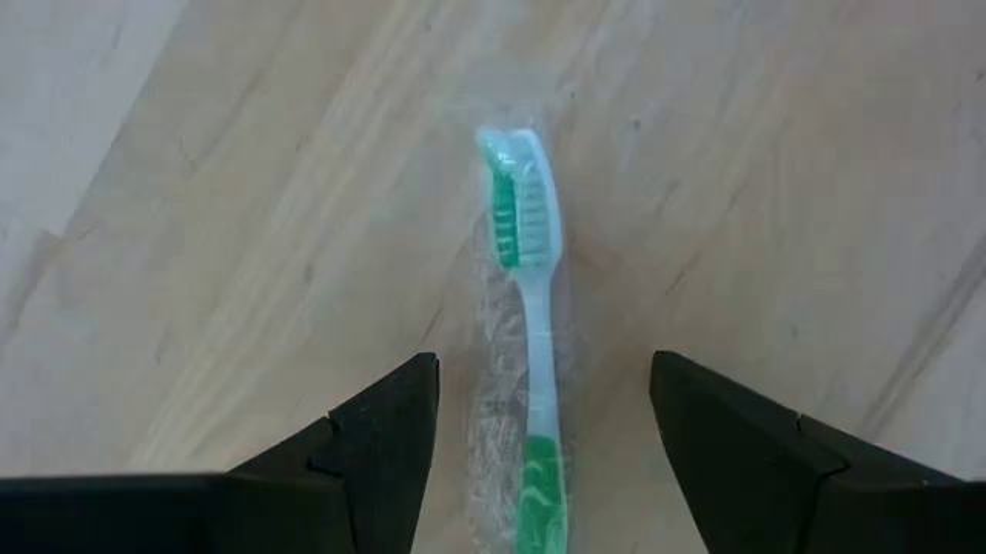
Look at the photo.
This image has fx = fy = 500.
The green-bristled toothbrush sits 3.3cm from the gripper's fingertips.
